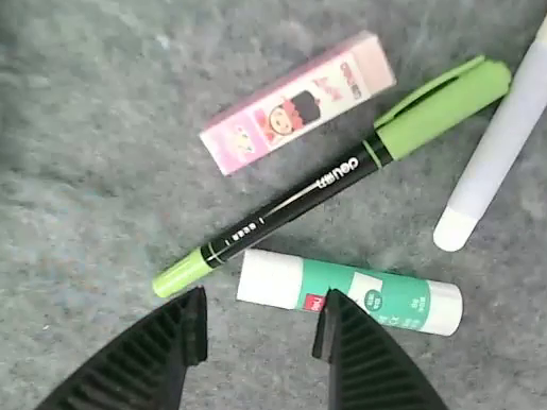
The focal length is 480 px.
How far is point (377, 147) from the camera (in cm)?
15.5
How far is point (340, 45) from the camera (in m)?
0.15
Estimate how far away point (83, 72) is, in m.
0.16
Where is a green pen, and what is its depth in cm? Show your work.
Location: (324, 176)
Edge pixels: (166, 269), (506, 67)
Size in the image = √((506 − 166)² + (269 − 67)²) = 395 px
True size ≈ 13.5 cm
Depth = focal length × true size ÷ size in the image = 480 × 13.5 ÷ 395 = 16.4 cm
